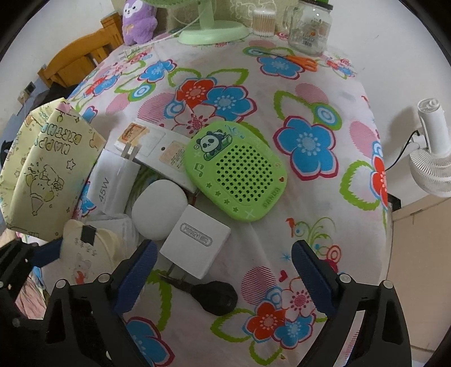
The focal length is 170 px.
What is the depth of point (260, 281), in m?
0.133
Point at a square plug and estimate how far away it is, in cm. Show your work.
Pixel: (197, 244)
Endpoints: (172, 228), (217, 255)
Apparent size = √((217 − 172)² + (255 − 228)²) = 52 px
Actual size ≈ 4.0 cm
Distance from the camera = focal length × actual size ÷ apparent size = 170 × 4.0 ÷ 52 = 13.1 cm
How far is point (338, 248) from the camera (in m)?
0.135
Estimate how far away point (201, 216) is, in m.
0.130
